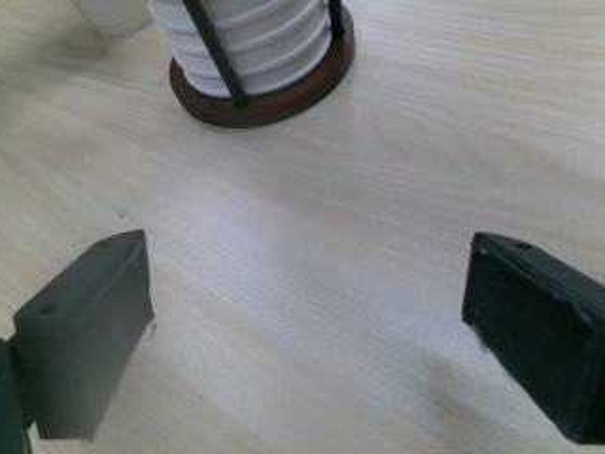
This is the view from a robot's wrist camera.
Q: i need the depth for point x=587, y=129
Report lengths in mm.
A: 173 mm.
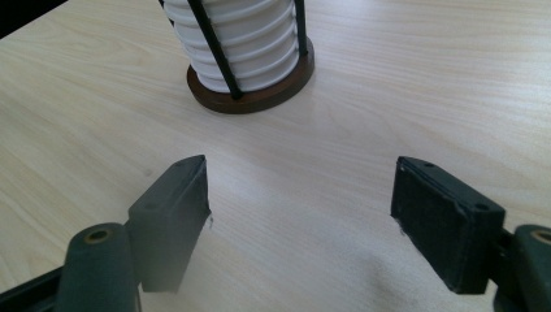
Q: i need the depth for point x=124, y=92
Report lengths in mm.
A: 257 mm.
